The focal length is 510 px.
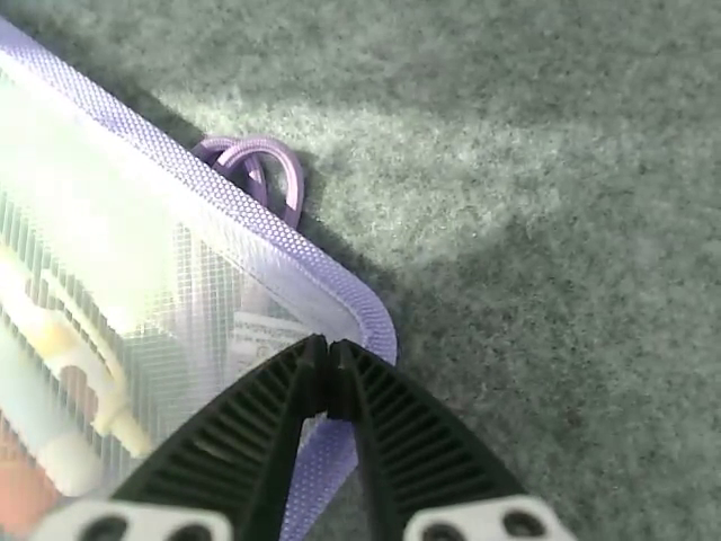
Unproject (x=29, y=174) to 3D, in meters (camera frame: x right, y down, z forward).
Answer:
(-0.096, -0.027, 0.143)

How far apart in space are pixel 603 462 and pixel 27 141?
17.9cm

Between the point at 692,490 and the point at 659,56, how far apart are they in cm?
11.9

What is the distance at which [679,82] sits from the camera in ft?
0.476

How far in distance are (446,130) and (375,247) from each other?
40 mm

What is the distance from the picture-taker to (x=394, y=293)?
0.461 ft

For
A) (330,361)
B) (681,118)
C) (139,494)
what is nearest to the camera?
(139,494)

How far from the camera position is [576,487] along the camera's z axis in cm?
13.0

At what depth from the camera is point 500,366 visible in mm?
136

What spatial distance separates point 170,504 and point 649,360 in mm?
119

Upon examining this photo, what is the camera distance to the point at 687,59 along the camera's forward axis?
0.479 feet

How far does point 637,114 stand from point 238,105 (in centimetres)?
11.5

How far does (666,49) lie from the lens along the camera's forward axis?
14.7 centimetres

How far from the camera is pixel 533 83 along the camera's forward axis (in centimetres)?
14.7

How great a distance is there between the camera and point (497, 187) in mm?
143

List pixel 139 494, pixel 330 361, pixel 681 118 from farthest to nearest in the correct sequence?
pixel 681 118 > pixel 330 361 > pixel 139 494

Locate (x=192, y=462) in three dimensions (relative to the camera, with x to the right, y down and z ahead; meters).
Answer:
(-0.030, 0.032, 0.085)

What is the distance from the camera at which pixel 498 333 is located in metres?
0.137

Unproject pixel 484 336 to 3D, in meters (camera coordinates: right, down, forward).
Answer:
(0.031, 0.018, 0.137)

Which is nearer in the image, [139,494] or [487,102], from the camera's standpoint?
[139,494]

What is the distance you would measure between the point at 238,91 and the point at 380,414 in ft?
0.347

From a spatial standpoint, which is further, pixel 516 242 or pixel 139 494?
pixel 516 242
